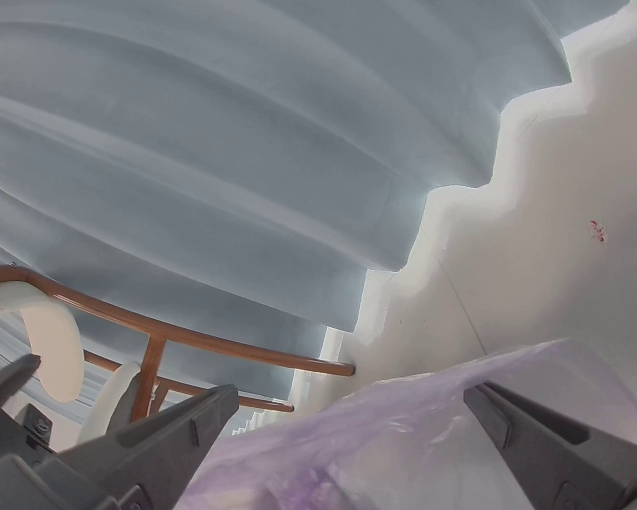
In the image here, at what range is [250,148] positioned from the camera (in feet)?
1.064

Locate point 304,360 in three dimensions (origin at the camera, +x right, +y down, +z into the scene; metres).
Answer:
(-0.031, 0.208, 0.469)

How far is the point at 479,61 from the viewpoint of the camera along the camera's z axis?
0.264 m

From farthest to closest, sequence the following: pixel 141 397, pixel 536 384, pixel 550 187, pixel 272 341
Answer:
pixel 272 341, pixel 141 397, pixel 550 187, pixel 536 384

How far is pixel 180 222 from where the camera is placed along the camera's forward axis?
40.5 cm

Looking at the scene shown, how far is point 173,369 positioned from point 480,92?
917 millimetres

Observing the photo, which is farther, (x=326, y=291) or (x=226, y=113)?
(x=326, y=291)

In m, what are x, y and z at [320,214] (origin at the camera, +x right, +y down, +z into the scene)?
(0.002, -0.060, 0.360)

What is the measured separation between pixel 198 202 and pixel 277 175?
0.173 m

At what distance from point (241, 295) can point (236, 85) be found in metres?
0.342

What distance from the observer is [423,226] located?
0.436 m

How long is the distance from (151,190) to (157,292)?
0.239 metres

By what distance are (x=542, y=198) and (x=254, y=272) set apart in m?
0.473

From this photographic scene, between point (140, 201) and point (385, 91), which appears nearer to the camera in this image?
point (385, 91)

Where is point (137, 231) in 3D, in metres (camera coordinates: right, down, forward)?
(-0.311, -0.043, 0.377)

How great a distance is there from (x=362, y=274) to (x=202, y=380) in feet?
1.775

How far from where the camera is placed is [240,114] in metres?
0.317

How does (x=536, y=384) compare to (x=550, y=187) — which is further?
(x=550, y=187)

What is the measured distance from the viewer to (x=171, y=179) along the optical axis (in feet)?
1.224

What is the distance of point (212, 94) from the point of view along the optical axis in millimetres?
304

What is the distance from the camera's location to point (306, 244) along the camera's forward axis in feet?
1.546

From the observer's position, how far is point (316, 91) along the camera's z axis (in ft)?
0.962

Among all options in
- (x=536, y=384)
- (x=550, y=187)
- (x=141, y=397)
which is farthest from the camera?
(x=141, y=397)
